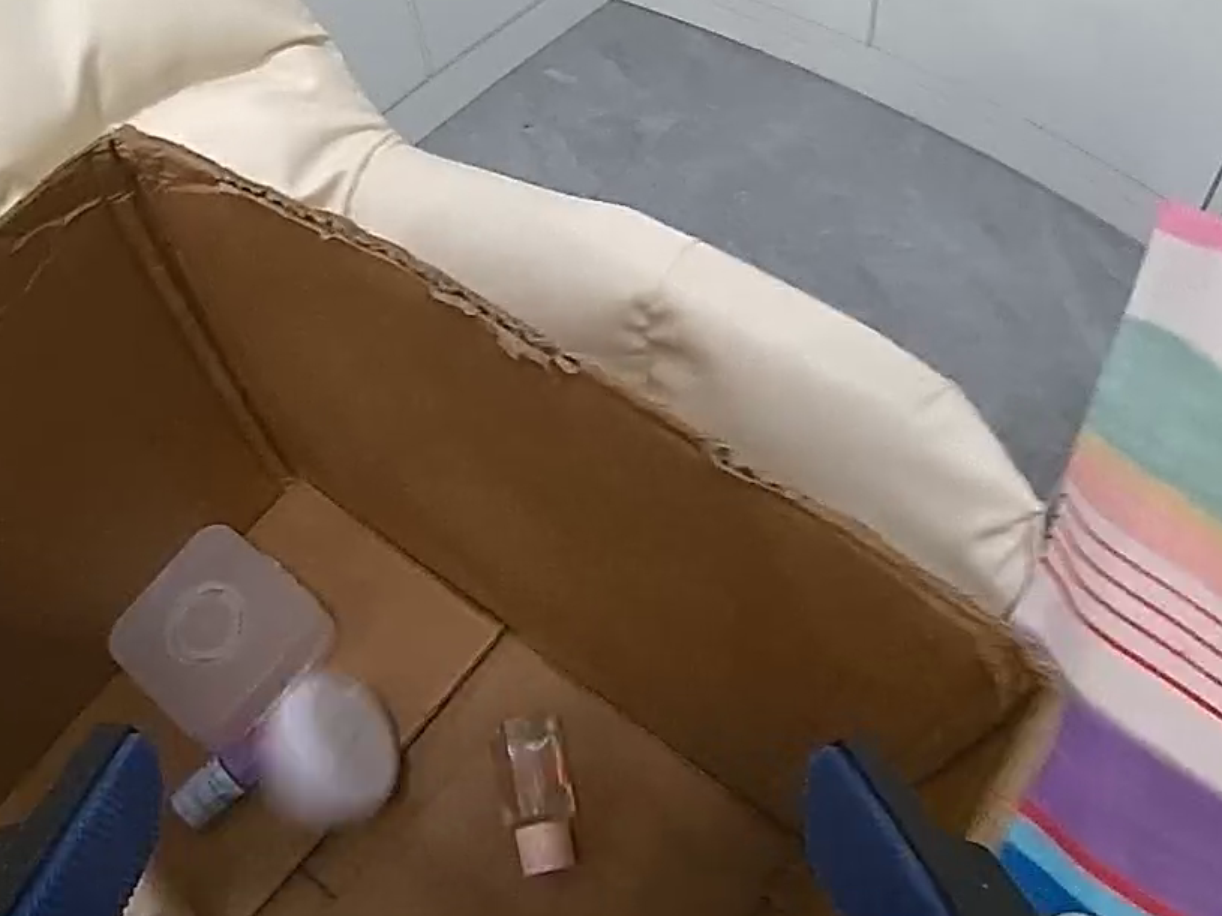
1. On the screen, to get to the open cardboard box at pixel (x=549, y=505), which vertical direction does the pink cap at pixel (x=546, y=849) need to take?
up
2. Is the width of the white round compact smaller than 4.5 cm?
no
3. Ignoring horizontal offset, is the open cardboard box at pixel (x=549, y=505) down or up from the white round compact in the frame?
up
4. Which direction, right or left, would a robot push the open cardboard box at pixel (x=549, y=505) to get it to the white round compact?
left
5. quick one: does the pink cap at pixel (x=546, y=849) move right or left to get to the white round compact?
left
